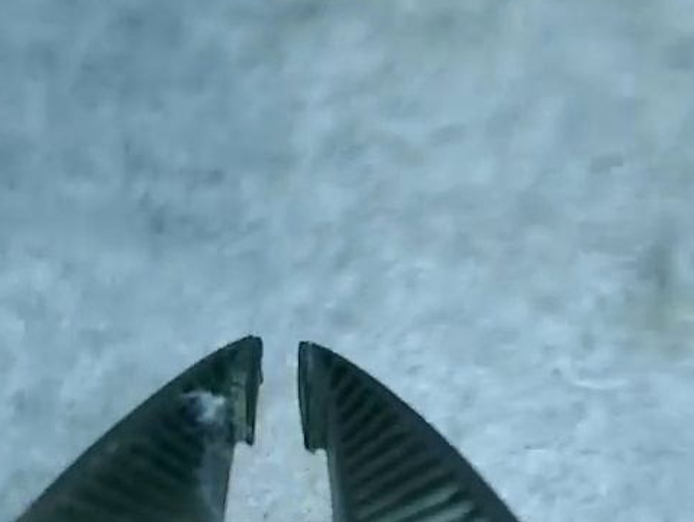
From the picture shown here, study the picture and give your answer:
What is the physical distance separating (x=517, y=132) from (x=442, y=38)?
0.027 m

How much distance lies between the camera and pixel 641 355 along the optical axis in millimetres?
166

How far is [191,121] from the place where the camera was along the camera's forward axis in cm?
13.6

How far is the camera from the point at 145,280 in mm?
148

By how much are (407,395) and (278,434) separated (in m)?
0.034

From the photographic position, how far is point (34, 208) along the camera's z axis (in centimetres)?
13.9

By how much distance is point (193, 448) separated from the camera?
0.097m

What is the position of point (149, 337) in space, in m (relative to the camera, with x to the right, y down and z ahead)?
(-0.046, 0.018, 0.152)

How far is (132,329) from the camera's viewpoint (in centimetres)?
15.1

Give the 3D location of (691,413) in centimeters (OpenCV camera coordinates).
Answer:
(8.8, 3.9, 17.3)

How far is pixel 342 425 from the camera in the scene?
0.105 metres

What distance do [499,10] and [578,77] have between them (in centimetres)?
2.3

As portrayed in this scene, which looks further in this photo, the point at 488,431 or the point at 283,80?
the point at 488,431

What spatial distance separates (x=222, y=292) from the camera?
15.0 centimetres

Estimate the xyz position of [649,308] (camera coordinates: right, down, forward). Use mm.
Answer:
(73, 11, 161)

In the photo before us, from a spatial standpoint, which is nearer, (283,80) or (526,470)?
(283,80)

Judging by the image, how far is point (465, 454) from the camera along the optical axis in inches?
6.75

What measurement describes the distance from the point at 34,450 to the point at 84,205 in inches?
2.52

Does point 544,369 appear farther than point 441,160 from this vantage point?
Yes

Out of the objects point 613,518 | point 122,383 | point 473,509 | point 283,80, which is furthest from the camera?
point 613,518

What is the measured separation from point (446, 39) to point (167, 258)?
0.253 feet

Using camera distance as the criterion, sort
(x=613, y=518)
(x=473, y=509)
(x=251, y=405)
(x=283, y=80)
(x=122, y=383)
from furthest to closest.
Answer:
(x=613, y=518)
(x=122, y=383)
(x=283, y=80)
(x=251, y=405)
(x=473, y=509)

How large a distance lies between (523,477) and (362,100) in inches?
4.21
